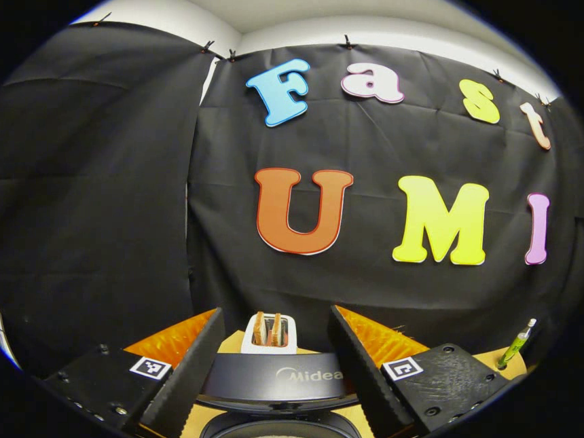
larger camera distance the point at column 156, row 316 or the point at column 107, row 167 - The point at column 156, row 316
larger camera distance the point at column 420, row 147 or the point at column 186, row 206 - The point at column 186, row 206
the point at column 186, row 206 / the point at column 107, row 167 distance - 34.1 cm
distance from camera to the point at column 340, row 195 - 63.0 cm
est. distance the point at column 340, row 195 to the point at column 420, row 147 - 32.6 cm
camera depth of the point at column 316, row 197 - 64.9 cm
